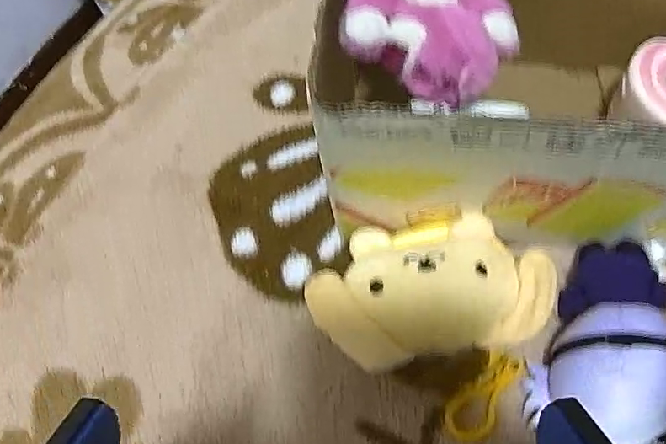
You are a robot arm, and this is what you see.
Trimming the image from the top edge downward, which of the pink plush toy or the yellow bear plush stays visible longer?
The yellow bear plush.
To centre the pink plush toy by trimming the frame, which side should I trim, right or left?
Left.
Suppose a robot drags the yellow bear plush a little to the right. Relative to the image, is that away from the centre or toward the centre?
Away from the centre.
